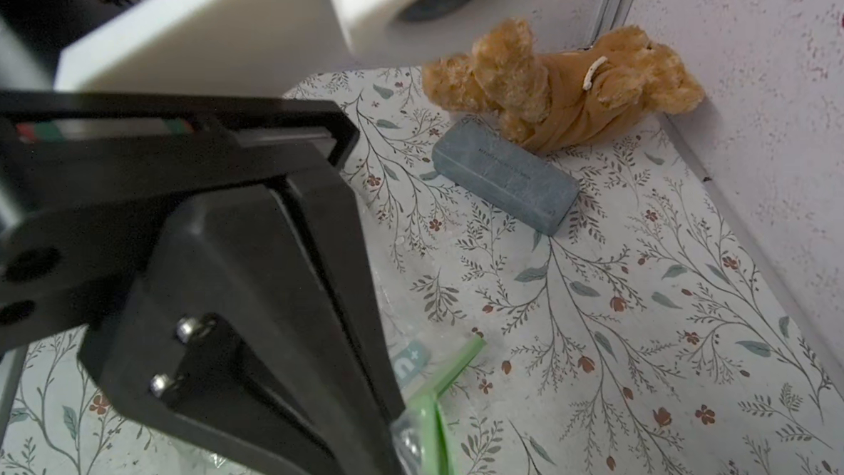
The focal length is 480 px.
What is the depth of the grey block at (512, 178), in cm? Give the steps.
Actual size ≈ 16.2 cm
Edges: (442, 137), (568, 211)
Size in the image = sqrt((568 - 442)^2 + (211 - 137)^2) = 146 px
Depth = focal length * actual size / size in the image = 480 * 16.2 / 146 = 53.3 cm
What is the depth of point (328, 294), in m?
0.106
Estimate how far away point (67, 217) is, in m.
0.079
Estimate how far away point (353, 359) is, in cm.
10.5
